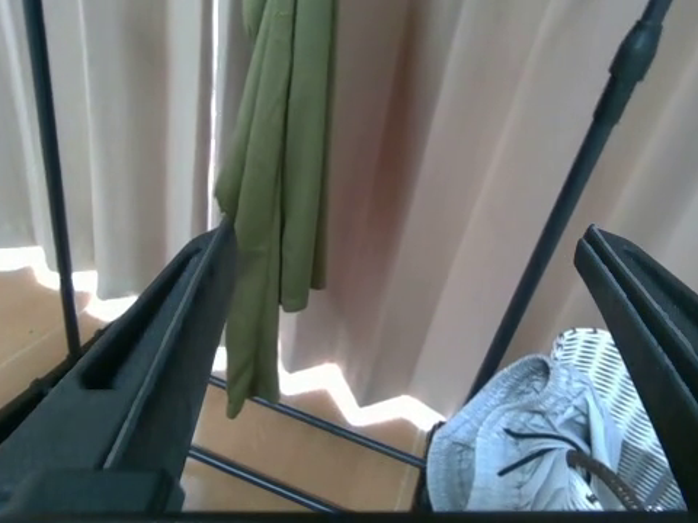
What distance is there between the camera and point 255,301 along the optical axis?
0.521 m

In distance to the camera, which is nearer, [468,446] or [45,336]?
[468,446]

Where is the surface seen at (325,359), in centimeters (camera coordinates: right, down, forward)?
(-5.1, 21.4, 104.1)

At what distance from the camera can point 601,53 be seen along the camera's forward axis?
622mm

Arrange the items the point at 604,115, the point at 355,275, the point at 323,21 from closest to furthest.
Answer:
the point at 323,21, the point at 604,115, the point at 355,275

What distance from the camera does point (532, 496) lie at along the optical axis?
431mm

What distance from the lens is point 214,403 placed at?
3.199ft

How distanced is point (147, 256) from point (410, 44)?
2.175ft

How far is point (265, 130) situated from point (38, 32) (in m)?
0.537

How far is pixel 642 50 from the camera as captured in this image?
44.5 cm

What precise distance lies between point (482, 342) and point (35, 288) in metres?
0.991

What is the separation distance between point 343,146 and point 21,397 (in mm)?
730

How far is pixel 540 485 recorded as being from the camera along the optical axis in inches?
16.97

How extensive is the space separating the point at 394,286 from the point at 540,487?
50.7 cm

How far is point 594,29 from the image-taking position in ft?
2.006

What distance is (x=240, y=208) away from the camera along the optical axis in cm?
47.3

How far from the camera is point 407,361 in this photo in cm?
99.9

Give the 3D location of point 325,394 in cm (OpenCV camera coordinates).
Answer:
(-5.1, 28.8, 103.0)

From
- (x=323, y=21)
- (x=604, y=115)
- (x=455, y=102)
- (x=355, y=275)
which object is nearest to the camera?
(x=323, y=21)

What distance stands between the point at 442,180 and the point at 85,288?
808 mm

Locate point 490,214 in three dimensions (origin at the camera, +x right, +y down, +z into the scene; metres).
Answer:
(0.237, -0.078, 0.782)

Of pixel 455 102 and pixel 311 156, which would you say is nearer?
pixel 311 156

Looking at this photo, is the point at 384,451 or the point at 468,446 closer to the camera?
the point at 468,446
